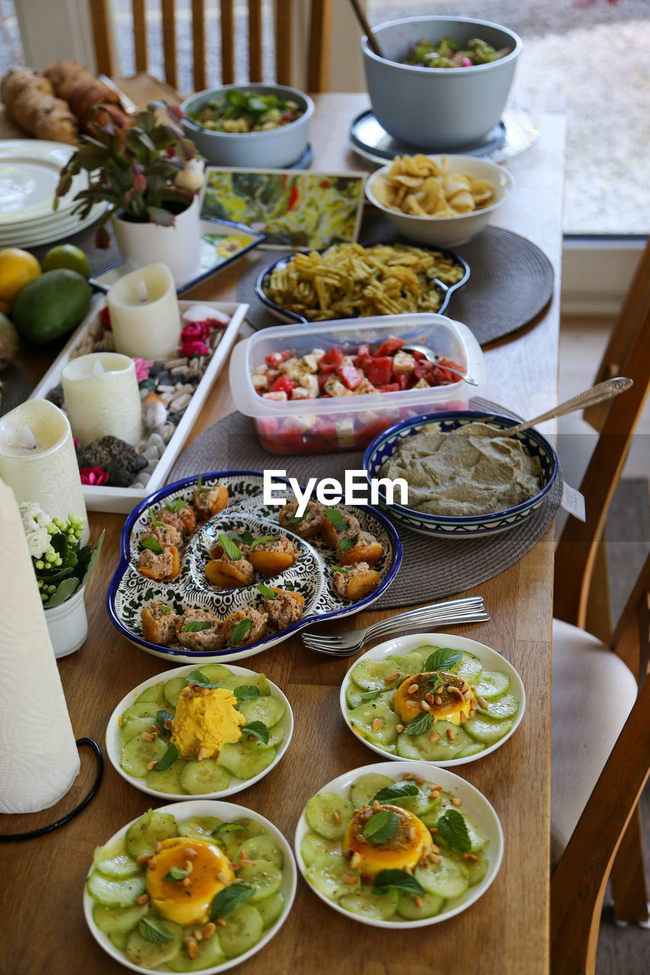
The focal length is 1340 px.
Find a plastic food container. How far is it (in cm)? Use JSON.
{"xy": [353, 407], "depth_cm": 149.5}
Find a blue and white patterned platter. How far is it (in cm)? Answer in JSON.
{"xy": [232, 599], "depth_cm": 129.3}
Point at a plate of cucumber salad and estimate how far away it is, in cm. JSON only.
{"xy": [399, 843], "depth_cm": 108.2}
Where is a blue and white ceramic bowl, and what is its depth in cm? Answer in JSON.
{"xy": [466, 521], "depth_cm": 137.0}
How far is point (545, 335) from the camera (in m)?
1.738
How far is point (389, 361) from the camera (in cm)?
156.4
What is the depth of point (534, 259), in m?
1.892
